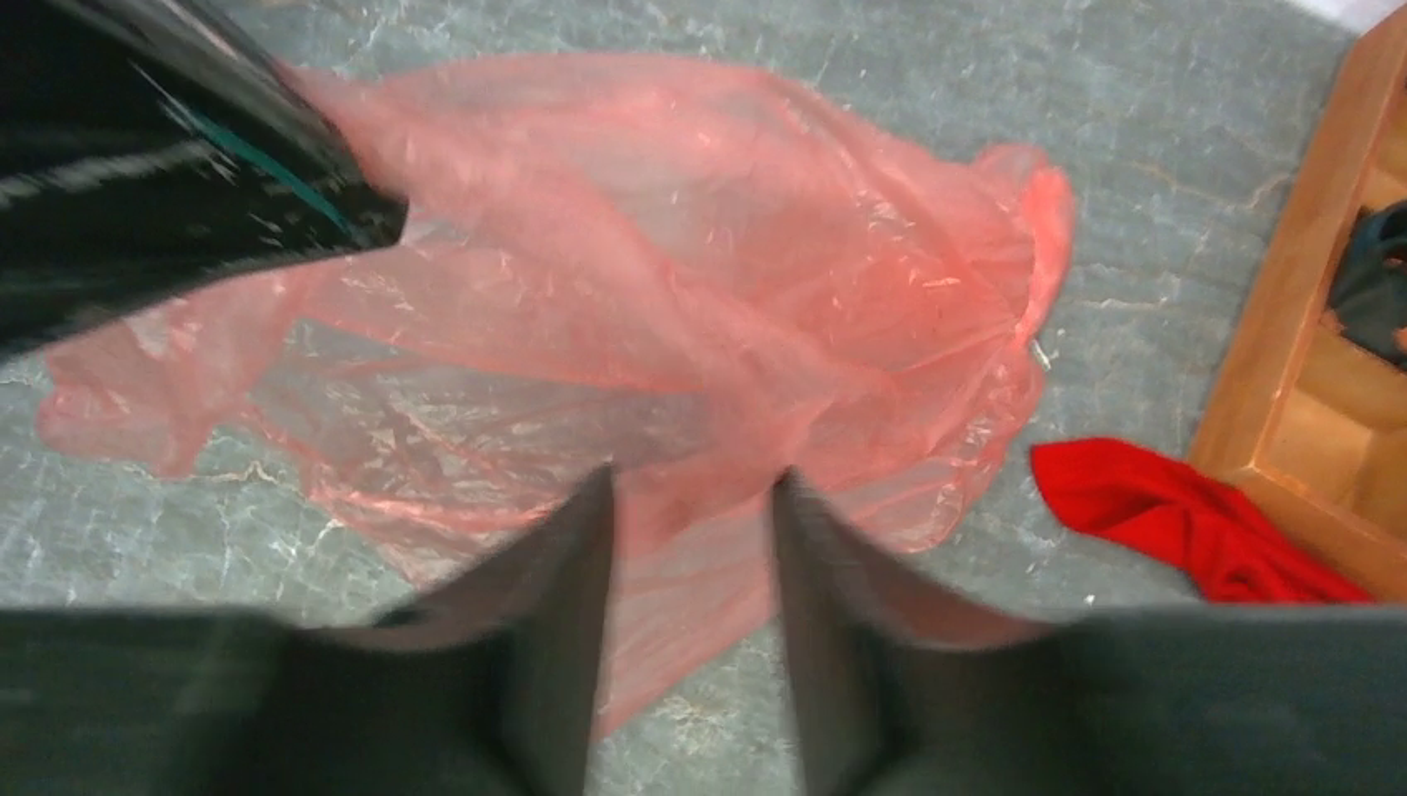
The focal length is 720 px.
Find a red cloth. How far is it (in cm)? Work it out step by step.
Pixel: (1125, 496)
Edges: (1180, 570), (1224, 484)
Apparent span = sqrt((1224 - 1180)^2 + (570 - 484)^2) = 97 px
Real span ≈ 4.7 cm
Distance from the camera = focal length * real span / apparent span = 720 * 4.7 / 97 = 34.9 cm
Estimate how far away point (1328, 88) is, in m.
0.458
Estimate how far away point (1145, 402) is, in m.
0.386
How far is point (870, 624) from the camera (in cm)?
6.9
